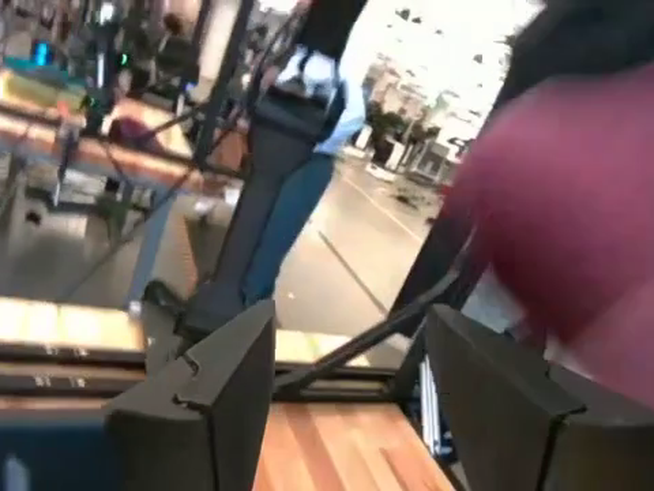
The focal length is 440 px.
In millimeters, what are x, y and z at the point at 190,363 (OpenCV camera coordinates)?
(-22, 19, 71)

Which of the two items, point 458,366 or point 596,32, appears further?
point 596,32

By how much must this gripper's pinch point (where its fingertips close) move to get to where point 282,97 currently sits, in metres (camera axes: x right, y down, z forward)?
(-0.053, -0.166, 0.326)

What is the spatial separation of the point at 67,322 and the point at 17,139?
2.873ft

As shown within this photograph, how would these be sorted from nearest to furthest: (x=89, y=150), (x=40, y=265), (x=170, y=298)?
(x=170, y=298) → (x=89, y=150) → (x=40, y=265)

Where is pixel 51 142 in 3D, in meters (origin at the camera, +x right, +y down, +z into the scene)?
(-0.795, -0.296, 1.255)

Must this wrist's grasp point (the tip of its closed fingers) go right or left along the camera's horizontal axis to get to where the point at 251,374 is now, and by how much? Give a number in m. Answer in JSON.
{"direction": "left", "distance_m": 0.022}

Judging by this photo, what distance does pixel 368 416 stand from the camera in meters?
0.720

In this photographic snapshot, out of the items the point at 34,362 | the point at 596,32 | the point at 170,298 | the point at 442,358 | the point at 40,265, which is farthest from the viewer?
the point at 40,265

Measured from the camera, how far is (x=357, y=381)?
786mm

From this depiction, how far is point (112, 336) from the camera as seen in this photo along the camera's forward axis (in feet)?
2.086

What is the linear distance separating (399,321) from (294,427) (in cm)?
22.3

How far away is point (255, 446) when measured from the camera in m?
0.084

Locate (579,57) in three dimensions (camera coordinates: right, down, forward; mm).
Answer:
(74, -55, 128)

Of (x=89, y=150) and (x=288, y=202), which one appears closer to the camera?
(x=288, y=202)

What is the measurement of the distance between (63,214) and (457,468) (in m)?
2.281

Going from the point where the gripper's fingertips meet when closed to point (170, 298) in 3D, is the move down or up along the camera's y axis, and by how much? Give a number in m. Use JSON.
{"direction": "down", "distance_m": 0.066}

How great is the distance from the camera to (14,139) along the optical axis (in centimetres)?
121.6

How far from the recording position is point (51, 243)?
2.025 meters

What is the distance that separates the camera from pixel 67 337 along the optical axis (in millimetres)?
596

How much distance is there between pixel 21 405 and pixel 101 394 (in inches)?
3.26

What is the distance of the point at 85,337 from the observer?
1.999ft

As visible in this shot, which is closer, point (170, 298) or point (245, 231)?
point (245, 231)

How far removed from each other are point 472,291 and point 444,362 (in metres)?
0.648

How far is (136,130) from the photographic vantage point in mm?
1606

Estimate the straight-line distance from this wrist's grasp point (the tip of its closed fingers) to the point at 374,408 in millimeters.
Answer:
688

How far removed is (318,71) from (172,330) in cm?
44.8
